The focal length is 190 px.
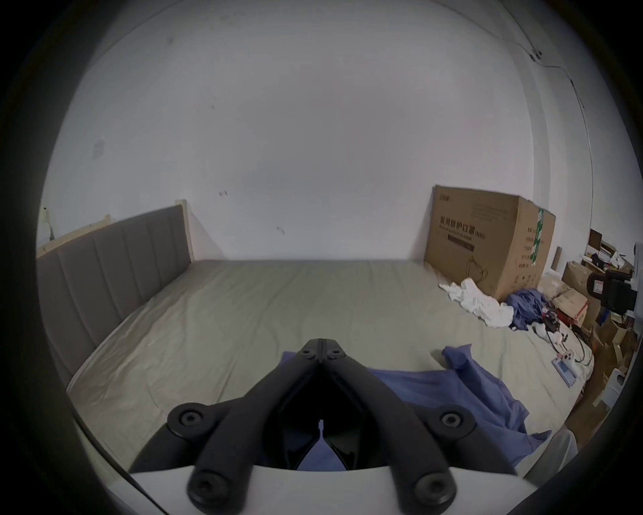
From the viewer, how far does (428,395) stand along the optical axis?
0.284 m

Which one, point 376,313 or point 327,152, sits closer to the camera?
point 376,313

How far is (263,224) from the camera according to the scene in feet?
3.303

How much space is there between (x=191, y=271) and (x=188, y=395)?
764mm

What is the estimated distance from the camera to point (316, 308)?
63.0cm

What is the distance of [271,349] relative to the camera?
1.473ft

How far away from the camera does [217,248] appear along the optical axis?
1.029 metres

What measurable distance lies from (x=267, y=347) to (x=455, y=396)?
0.468m

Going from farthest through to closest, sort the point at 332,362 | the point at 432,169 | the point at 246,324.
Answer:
the point at 432,169 → the point at 246,324 → the point at 332,362

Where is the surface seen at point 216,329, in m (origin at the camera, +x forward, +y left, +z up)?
(0.491, 0.317, -0.216)

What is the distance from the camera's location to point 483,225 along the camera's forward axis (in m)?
0.636

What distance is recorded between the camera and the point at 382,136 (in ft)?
2.864

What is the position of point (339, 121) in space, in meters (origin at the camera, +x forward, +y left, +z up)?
(0.836, -0.092, 0.723)

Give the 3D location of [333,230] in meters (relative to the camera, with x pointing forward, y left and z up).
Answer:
(1.048, -0.064, 0.152)

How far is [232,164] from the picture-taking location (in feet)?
2.875

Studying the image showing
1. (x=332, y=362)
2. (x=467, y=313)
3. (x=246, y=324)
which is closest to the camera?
(x=332, y=362)

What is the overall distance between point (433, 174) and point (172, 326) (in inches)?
57.39

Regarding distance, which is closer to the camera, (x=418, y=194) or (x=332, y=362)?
(x=332, y=362)

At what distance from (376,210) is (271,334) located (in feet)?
2.776

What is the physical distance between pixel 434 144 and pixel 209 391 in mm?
1475

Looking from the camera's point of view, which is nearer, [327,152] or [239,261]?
[327,152]

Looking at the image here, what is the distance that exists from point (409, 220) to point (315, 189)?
58.4 centimetres

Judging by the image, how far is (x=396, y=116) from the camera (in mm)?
829
